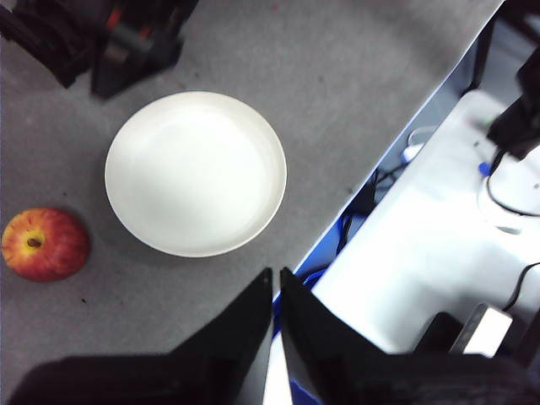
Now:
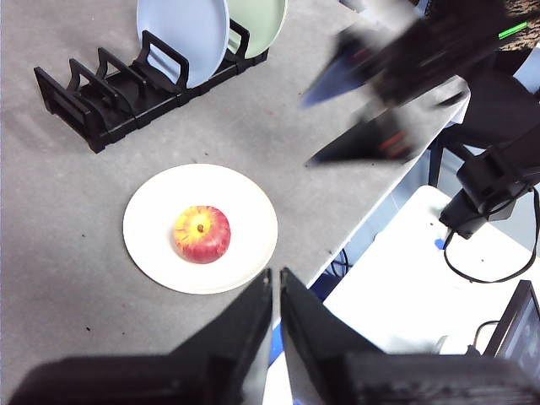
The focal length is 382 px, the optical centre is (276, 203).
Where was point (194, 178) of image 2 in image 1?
[183, 111]
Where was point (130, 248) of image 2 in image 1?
[116, 208]
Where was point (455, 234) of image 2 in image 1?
[505, 154]
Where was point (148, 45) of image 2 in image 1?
out of view
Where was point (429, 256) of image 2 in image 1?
[472, 186]
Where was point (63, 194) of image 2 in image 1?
[35, 145]
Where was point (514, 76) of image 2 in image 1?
out of view
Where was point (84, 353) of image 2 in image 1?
[83, 326]
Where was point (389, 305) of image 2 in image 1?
[419, 250]
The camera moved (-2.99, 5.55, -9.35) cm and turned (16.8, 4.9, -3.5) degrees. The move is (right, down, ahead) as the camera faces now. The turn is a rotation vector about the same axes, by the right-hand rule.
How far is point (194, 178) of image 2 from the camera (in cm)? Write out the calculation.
In image 1: (183, 111)
Lens distortion: small
Without the rotation = (183, 111) rotated by (-16.8, -4.9, 3.5) degrees = (153, 217)
Shift in x = 153 - 194 = -41 px
Pixels from centre = 153 - 276 = -123 px
Depth = (focal length · move right - pixels from centre · move ahead) / shift = (382 · (-2.99) - (-123) · (-9.35)) / (-41) = (-1142.18 - 1150.05) / (-41) = -2292.23 / (-41) = 55.9 cm
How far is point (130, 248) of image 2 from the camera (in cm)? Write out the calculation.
In image 1: (116, 208)
Lens distortion: small
Without the rotation = (116, 208) rotated by (-16.8, -4.9, 3.5) degrees = (64, 314)
Shift in x = 64 - 130 = -66 px
Pixels from centre = 64 - 276 = -212 px
Depth = (focal length · move right - pixels from centre · move ahead) / shift = (382 · (-2.99) - (-212) · (-9.35)) / (-66) = (-1142.18 - 1982.2) / (-66) = -3124.38 / (-66) = 47.3 cm
